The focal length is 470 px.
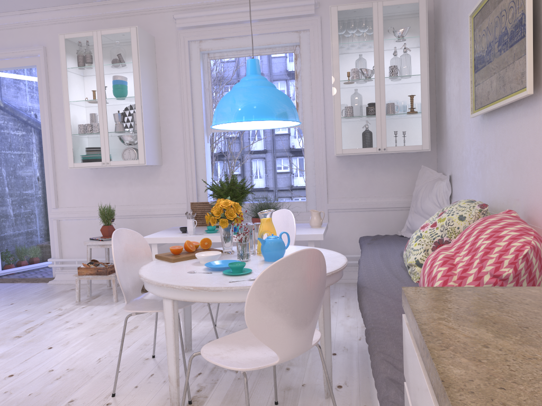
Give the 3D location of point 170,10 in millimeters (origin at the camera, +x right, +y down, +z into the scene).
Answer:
(-1013, -1949, 4743)

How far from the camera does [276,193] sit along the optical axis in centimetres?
810

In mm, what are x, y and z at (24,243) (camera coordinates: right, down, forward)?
(-3068, 511, 5845)

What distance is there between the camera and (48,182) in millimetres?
5177

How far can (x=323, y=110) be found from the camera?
4.56 m

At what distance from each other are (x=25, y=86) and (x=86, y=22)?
5.02ft

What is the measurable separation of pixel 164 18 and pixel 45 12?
1.31 meters

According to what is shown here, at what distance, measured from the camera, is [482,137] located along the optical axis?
2.88 m

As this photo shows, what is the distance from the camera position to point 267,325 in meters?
1.63

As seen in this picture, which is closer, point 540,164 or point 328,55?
point 540,164

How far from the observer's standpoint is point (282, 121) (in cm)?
313

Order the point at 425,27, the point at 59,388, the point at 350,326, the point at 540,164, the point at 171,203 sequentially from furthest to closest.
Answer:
1. the point at 171,203
2. the point at 425,27
3. the point at 350,326
4. the point at 59,388
5. the point at 540,164

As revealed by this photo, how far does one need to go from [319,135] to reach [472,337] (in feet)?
12.9

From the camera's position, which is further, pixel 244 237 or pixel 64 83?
pixel 64 83

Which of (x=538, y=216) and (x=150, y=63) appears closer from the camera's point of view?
(x=538, y=216)

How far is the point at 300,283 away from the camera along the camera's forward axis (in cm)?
167

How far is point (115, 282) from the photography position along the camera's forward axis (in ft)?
13.9

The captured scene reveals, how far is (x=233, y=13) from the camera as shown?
4.56 meters

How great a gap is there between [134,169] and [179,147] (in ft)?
1.82

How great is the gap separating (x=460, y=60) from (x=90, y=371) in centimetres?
322

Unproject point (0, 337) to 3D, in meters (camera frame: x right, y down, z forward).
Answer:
(-1.98, 0.98, 3.44)

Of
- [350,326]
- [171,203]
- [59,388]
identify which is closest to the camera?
[59,388]

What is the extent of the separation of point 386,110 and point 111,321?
9.47 feet
